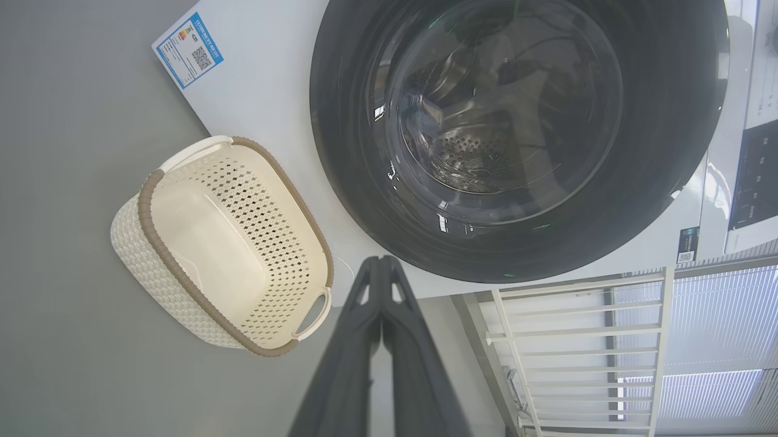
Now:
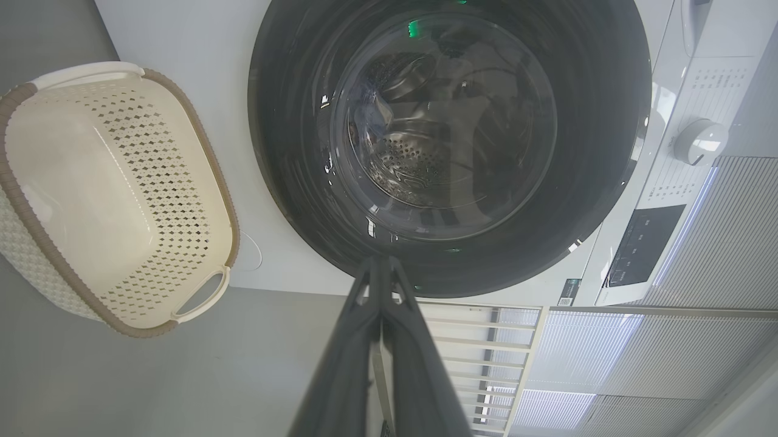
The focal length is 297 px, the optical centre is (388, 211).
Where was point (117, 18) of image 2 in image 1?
[201, 104]
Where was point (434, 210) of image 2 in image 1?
[508, 193]
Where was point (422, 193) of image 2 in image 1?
[491, 178]
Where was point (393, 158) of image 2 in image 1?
[453, 156]
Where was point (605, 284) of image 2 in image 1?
[731, 226]
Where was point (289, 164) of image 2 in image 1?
[360, 183]
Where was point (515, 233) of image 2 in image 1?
[604, 195]
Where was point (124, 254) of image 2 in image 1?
[247, 292]
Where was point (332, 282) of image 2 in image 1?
[421, 285]
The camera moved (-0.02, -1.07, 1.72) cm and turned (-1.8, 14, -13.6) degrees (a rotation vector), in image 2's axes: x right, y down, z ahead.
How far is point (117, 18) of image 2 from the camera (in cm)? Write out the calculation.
In image 1: (201, 104)
Lens distortion: too large to triangulate
Depth by eye ≈ 35.2 cm
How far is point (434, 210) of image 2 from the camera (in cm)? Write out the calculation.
In image 1: (508, 193)
Lens distortion: small
With the camera's turn undone = (508, 193) rotated by (1.8, -14, 13.6) degrees = (432, 204)
Parallax in y = 204 - 210 = -6 px, too small to triangulate
Depth by eye ≈ 44.0 cm
